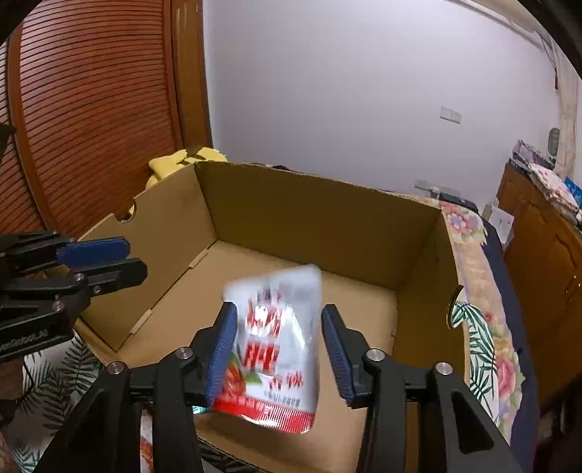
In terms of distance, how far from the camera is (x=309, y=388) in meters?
0.10

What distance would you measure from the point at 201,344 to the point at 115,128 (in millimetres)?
919

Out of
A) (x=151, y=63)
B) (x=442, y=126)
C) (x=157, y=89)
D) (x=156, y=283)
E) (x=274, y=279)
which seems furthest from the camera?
(x=442, y=126)

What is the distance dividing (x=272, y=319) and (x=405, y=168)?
6.081 feet

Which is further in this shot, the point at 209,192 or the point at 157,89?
the point at 157,89

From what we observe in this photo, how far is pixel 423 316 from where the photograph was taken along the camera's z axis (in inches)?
6.64

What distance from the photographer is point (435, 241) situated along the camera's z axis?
0.647 ft

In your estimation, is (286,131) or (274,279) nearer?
(274,279)

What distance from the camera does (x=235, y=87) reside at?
165.5 cm

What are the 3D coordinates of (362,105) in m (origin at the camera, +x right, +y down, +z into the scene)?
(0.520, -0.944, 1.481)

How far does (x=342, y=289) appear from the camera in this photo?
28.0 centimetres

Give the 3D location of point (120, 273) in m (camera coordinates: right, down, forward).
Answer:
(-0.109, 0.023, 0.122)

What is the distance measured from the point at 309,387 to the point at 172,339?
0.18 meters

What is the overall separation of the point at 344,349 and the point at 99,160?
914 mm

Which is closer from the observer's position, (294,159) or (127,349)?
(127,349)

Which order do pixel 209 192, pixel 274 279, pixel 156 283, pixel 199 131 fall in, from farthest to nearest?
pixel 199 131 → pixel 209 192 → pixel 156 283 → pixel 274 279

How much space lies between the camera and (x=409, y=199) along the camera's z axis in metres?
0.21

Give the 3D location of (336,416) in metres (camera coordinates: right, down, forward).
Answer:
(0.044, 0.161, 0.166)

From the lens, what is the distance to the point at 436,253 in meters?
0.18

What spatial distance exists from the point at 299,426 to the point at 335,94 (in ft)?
5.98

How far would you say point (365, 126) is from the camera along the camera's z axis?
5.137 ft

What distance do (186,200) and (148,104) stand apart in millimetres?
797

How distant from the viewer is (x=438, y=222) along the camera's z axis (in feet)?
0.66
